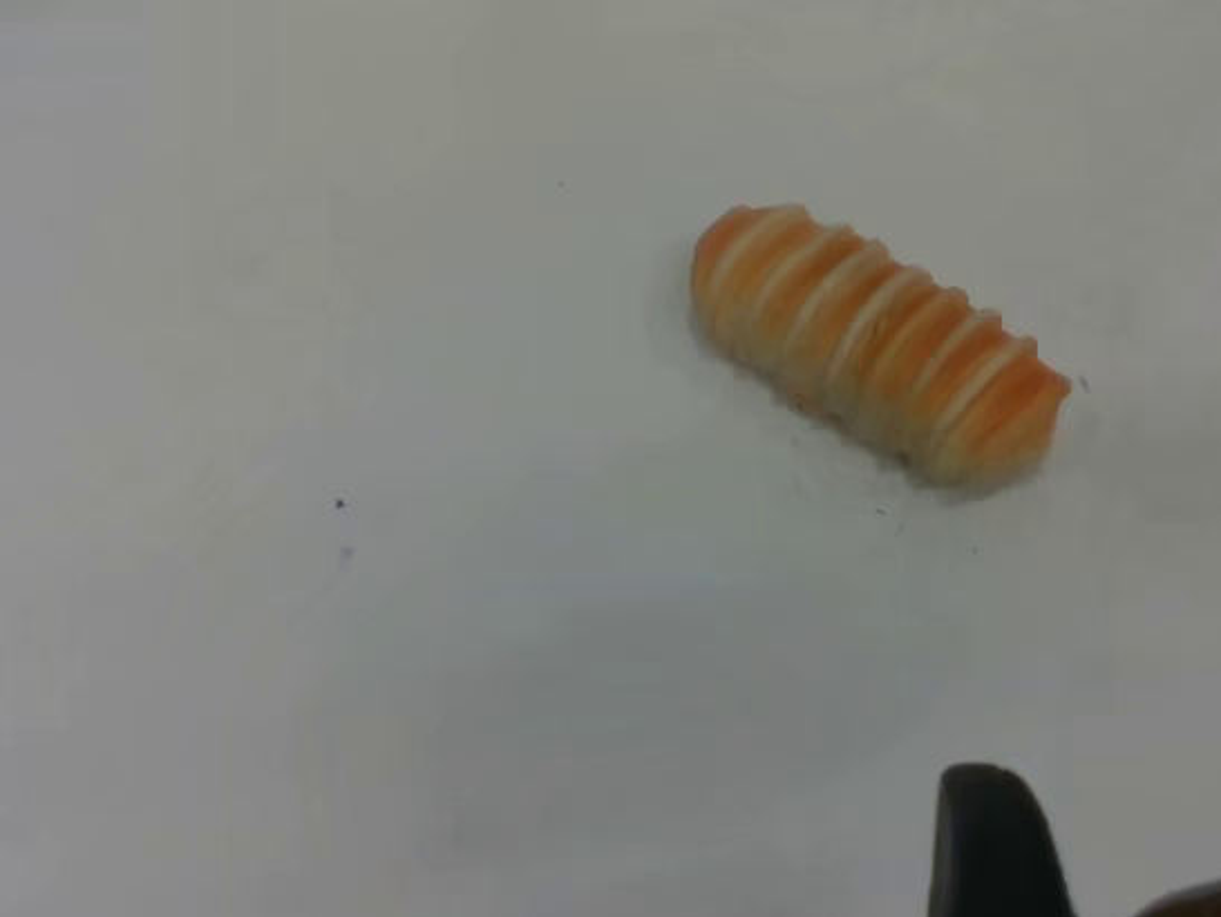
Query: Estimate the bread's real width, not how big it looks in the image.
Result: about 61 mm
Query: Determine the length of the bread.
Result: about 146 mm
